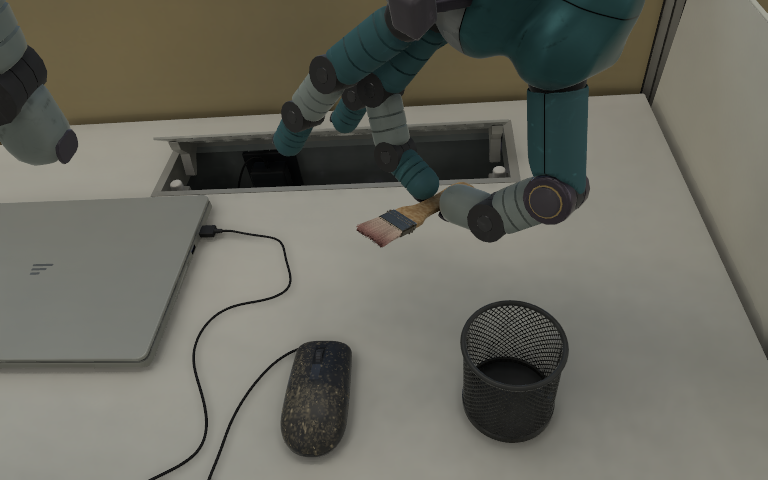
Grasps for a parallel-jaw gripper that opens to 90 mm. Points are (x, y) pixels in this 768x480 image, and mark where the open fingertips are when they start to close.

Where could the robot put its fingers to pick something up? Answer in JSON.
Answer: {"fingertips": [[542, 367], [578, 373]]}

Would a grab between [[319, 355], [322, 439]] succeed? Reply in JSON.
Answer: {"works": false, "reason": "too_narrow"}

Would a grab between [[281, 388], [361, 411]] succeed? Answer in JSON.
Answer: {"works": true}

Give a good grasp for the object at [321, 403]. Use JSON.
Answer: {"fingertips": [[278, 398], [360, 399]]}

